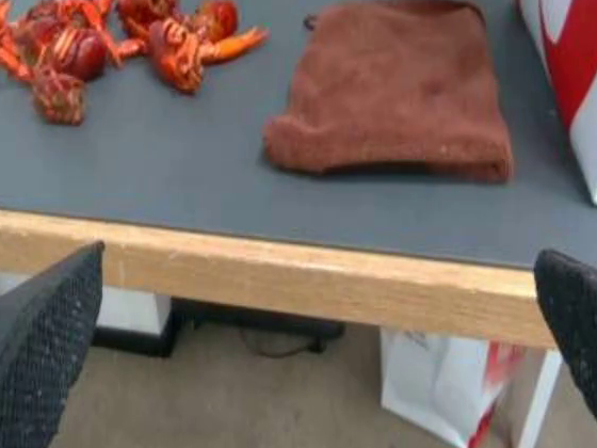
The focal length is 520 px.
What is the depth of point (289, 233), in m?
0.249
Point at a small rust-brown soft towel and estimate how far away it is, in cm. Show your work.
Pixel: (394, 79)
Edge pixels: (293, 81), (497, 91)
Apparent size = √((497 − 293)² + (91 − 81)²) = 204 px
Real size ≈ 12.6 cm
Distance from the camera = focal length × real size / apparent size = 520 × 12.6 / 204 = 32.1 cm
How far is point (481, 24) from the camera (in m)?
0.390
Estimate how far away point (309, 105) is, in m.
0.310
